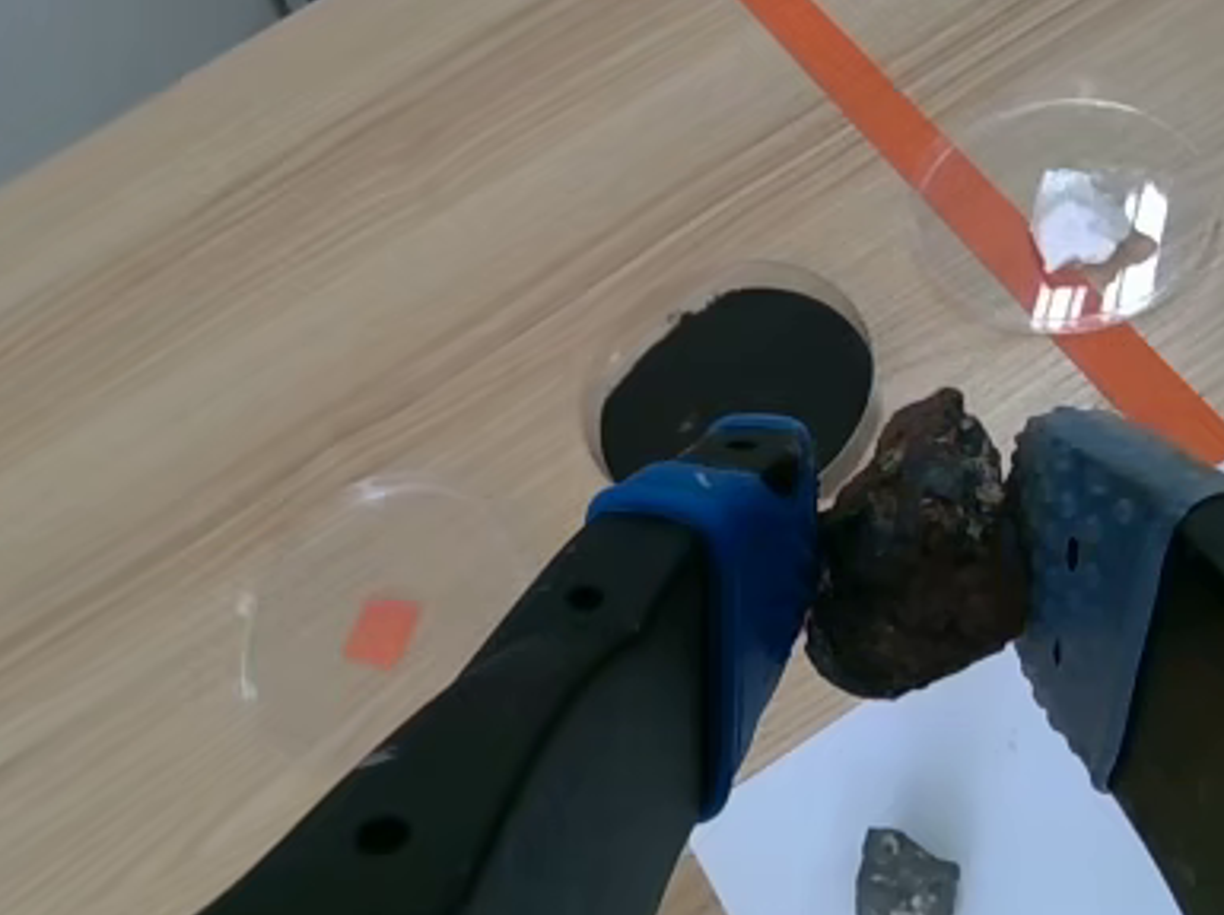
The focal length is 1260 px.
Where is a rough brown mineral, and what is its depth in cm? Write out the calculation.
Location: (920, 544)
Opposite edges: (918, 401), (918, 687)
Span in pixels = 687 - 401 = 286 px
Real span ≈ 3.3 cm
Distance from the camera = focal length * real span / span in pixels = 1260 * 3.3 / 286 = 14.5 cm
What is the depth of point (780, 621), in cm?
13.5
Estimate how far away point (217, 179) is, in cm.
47.1
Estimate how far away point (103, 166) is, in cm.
48.9
